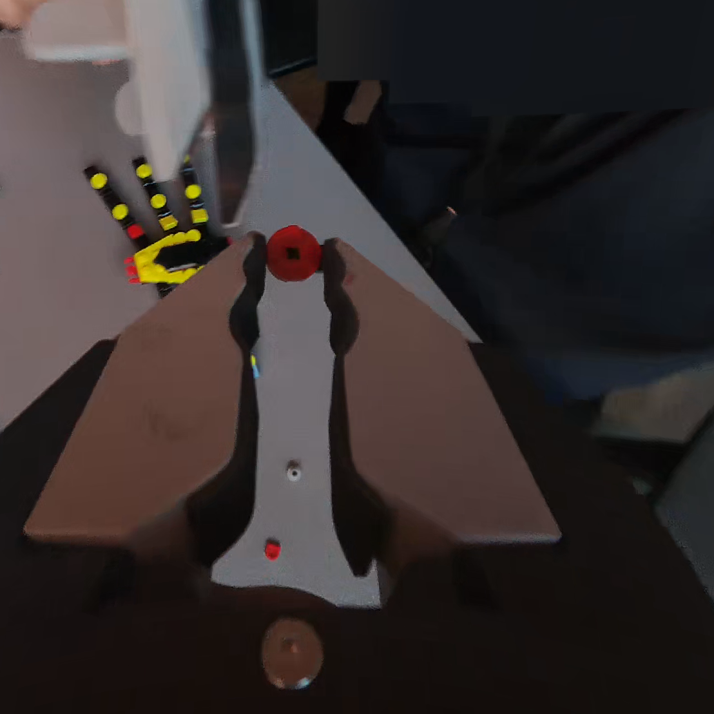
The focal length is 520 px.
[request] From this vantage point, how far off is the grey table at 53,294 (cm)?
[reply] 28.1 centimeters
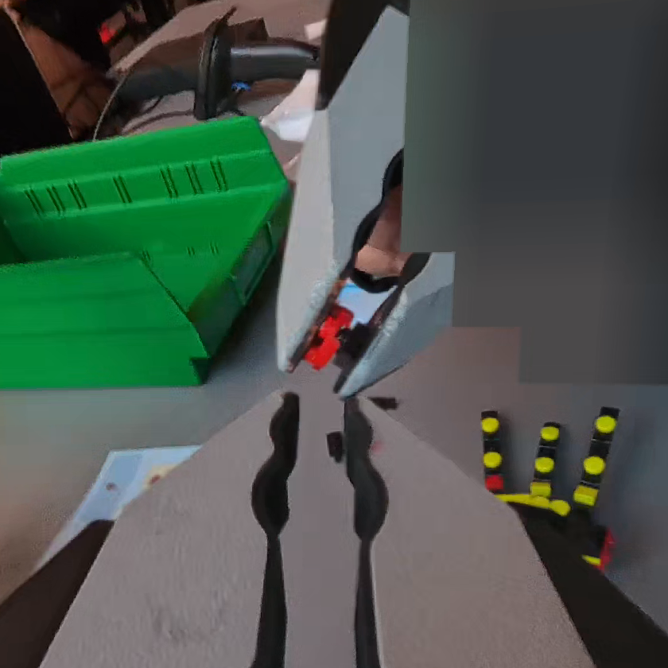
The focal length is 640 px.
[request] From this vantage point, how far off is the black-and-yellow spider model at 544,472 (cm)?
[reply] 28.9 centimeters
